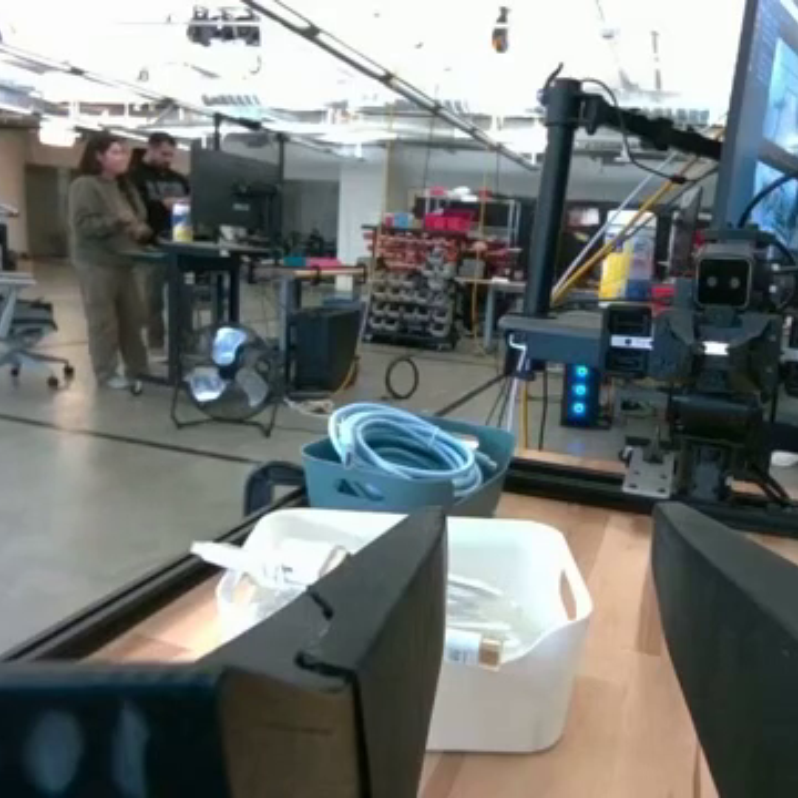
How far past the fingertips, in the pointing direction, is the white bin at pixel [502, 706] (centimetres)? 19.8 cm
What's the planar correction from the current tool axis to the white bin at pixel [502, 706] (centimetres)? 0.2 cm to the left / 21.6 cm down
